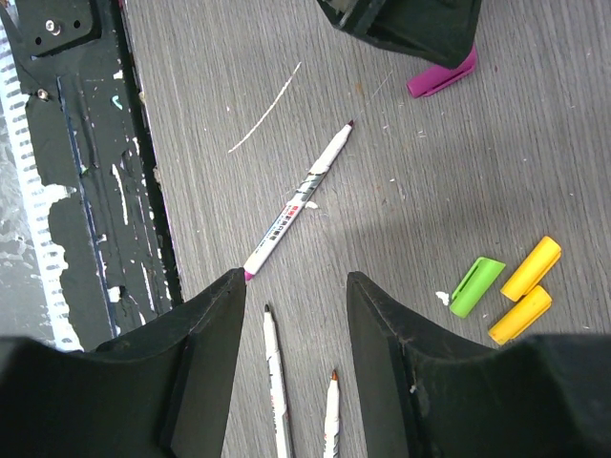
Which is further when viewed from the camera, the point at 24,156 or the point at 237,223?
the point at 24,156

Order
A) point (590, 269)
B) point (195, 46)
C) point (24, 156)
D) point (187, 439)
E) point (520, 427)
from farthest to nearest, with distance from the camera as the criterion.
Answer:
point (24, 156), point (195, 46), point (590, 269), point (187, 439), point (520, 427)

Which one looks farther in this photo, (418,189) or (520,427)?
(418,189)

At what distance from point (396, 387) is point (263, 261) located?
0.200m

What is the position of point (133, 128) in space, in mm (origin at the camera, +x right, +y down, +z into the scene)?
(-132, -83, 294)

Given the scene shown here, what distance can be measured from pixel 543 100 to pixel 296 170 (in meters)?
0.156

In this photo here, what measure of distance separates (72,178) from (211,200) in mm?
129

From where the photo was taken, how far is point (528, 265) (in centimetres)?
21.9

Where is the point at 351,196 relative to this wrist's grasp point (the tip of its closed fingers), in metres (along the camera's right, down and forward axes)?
(0.037, -0.043, 0.104)

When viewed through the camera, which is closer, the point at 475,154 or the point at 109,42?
the point at 475,154

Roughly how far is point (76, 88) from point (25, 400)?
13.27 inches

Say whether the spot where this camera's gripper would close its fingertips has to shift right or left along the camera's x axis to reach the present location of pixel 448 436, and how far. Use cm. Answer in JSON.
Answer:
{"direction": "right", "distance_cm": 2.5}

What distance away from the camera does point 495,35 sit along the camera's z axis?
0.222 meters

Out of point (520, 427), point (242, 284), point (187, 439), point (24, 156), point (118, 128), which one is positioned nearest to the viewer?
point (520, 427)

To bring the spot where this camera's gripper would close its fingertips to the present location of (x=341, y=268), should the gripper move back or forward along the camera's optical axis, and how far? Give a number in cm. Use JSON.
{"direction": "forward", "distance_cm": 11.0}

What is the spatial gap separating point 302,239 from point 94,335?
203mm

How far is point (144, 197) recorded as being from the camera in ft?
0.972

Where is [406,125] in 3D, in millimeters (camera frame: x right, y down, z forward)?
(68, -69, 240)

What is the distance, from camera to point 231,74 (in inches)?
10.57

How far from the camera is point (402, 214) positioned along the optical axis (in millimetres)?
245

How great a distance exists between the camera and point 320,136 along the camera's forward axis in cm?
25.5

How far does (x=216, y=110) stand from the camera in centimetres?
27.4

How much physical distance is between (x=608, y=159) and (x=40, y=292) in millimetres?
434

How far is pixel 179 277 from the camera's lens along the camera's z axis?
0.295 m

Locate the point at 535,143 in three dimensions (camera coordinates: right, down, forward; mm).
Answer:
(140, -54, 222)

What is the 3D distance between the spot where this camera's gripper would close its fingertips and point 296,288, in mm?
121

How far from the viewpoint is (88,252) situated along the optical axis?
312 mm
